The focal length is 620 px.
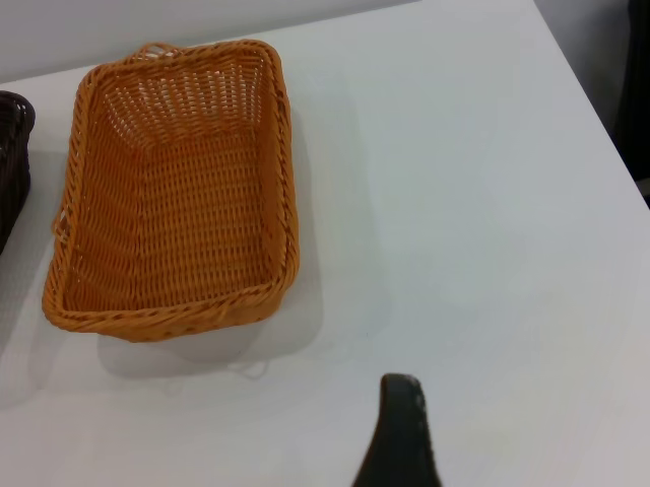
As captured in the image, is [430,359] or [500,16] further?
[500,16]

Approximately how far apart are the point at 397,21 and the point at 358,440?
0.47 m

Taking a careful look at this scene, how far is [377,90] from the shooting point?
65.6cm

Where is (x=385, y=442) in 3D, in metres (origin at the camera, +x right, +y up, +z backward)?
(0.010, -0.031, -0.098)

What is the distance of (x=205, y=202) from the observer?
1.969 ft

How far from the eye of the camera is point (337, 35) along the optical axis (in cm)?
70.9

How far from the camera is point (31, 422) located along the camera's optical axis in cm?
50.4

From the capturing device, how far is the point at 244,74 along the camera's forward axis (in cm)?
61.2

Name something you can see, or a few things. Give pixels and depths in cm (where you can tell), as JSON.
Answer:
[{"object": "brown basket", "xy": [173, 193], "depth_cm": 61.1}, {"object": "black basket", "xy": [13, 152]}]

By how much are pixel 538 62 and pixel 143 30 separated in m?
0.45

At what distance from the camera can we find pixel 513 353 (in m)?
0.49

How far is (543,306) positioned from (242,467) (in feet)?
0.88

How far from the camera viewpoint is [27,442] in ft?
1.63

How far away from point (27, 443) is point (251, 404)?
0.591 ft

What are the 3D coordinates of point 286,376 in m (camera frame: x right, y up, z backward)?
(-0.026, -0.104, -0.499)

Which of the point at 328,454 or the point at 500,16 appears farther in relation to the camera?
the point at 500,16

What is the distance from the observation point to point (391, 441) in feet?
0.32
